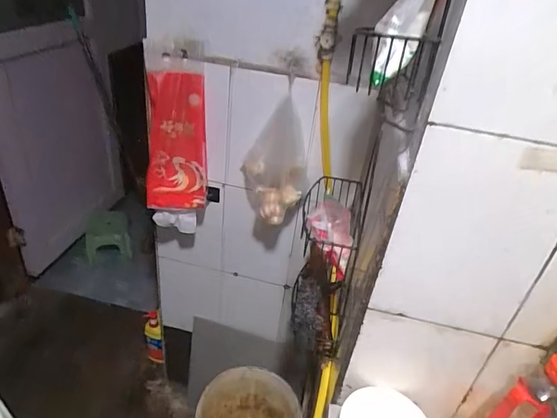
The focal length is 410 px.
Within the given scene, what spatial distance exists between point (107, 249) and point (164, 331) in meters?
0.775

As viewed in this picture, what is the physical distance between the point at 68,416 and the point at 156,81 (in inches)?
49.76

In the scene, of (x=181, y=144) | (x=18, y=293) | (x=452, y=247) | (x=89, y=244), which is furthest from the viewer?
(x=89, y=244)

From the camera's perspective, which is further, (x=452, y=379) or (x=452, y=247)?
(x=452, y=379)

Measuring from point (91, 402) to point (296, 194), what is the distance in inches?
46.73

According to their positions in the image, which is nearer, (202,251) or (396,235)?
(396,235)

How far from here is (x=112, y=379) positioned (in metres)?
1.546

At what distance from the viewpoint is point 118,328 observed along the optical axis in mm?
1679

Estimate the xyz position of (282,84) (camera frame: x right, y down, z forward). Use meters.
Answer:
(0.009, -0.277, 0.911)

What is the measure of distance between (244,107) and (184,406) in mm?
1088

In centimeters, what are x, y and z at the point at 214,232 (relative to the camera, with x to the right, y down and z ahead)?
(-18.0, 6.7, 114.0)

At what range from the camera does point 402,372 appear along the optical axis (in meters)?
0.690

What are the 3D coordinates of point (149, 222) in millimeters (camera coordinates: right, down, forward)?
(-638, 69, 2012)

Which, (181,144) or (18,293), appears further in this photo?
(18,293)

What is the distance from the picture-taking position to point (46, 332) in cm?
164.1

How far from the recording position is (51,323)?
166.3 cm

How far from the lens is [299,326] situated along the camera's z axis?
33.06 inches

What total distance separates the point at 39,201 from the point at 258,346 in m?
1.349

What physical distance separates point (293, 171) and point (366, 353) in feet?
1.382

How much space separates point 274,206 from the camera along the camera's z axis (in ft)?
3.057

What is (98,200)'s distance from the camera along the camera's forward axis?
2005 millimetres

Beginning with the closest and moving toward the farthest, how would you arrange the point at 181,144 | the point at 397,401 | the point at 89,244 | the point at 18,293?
the point at 397,401, the point at 181,144, the point at 18,293, the point at 89,244

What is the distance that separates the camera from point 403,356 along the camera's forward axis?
67.4 centimetres
